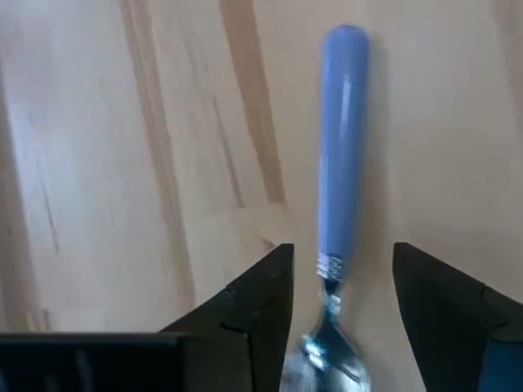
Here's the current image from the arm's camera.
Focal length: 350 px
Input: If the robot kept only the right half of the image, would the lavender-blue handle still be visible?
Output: yes
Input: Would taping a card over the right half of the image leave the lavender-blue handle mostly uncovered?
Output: no
